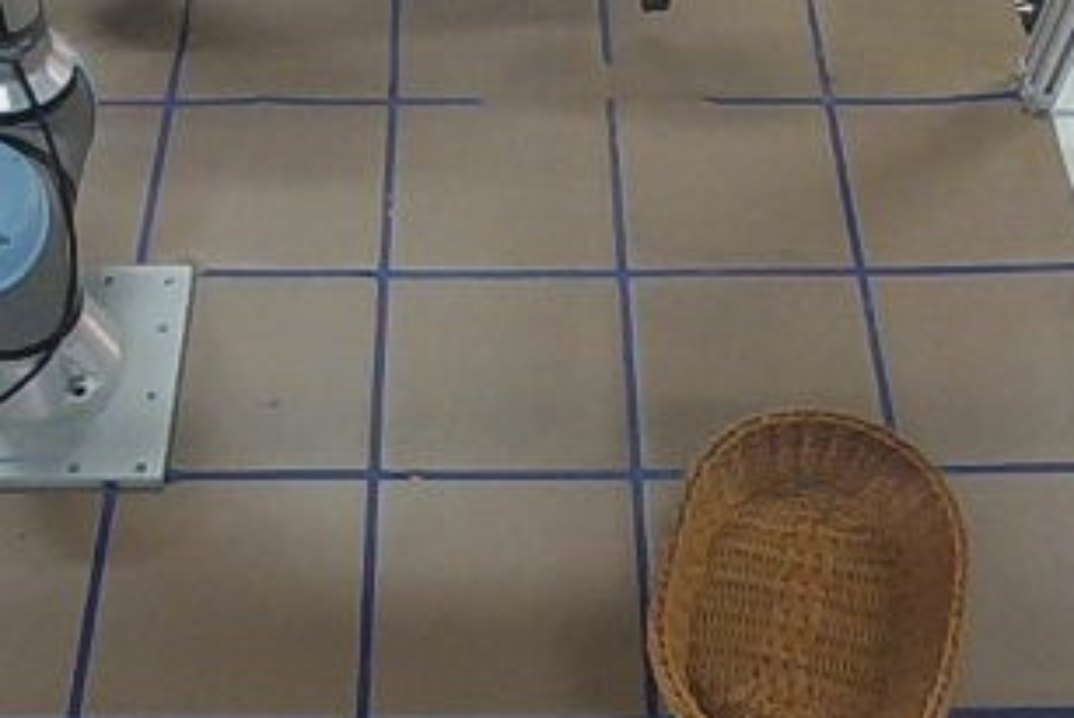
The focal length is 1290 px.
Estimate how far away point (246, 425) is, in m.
1.214
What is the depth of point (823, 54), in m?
1.456
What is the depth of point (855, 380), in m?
1.231
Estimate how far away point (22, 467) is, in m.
1.177
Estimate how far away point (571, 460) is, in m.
1.190
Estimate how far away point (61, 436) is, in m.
1.189
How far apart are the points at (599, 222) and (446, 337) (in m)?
0.219
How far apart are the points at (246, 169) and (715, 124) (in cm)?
50.6
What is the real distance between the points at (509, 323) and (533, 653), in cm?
35.3
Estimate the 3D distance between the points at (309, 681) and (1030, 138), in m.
0.966
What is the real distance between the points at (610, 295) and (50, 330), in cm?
52.8
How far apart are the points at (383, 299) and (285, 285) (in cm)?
10.1
